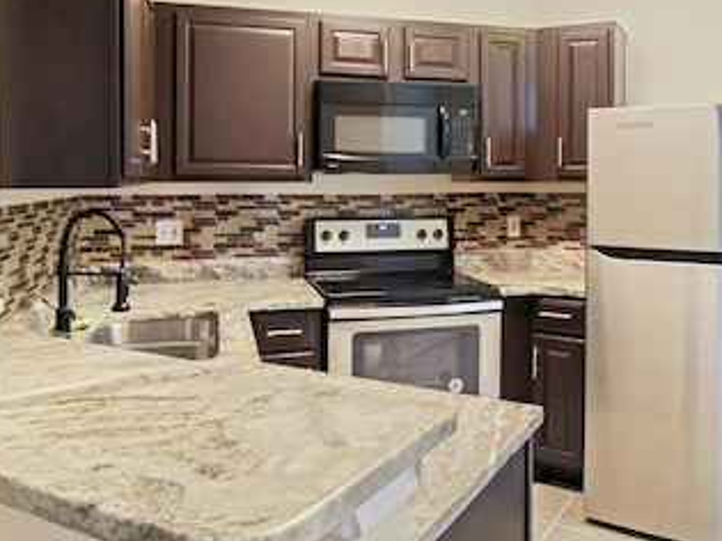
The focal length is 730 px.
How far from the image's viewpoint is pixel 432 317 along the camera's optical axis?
122 inches

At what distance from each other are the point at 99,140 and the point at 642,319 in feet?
6.65

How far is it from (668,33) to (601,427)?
1.90 meters

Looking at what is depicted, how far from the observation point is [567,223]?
144 inches

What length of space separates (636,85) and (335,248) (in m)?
1.68

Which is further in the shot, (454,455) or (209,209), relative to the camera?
(209,209)

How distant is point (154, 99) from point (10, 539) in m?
2.28

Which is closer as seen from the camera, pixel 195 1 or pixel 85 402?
pixel 85 402

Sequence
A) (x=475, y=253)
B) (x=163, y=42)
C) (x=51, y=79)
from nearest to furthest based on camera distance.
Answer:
(x=51, y=79) < (x=163, y=42) < (x=475, y=253)

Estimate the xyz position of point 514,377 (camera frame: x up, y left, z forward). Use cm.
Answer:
(-47, -70, 328)

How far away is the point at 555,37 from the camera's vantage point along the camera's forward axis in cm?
336

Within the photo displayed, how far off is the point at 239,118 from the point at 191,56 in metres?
0.32

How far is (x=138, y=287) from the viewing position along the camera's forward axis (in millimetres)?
3326

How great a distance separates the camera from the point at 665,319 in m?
2.72

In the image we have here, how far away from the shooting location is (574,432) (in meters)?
3.19

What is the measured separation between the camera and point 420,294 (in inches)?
123

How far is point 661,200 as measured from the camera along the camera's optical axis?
268 cm

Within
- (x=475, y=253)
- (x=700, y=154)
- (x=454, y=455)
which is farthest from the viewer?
(x=475, y=253)

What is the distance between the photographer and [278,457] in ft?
2.13

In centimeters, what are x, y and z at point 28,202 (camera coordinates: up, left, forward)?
(23, 109, 250)

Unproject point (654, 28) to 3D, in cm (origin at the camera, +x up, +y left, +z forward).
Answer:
(118, -144, 337)

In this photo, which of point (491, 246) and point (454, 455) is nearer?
point (454, 455)

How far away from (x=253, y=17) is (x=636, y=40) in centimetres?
185
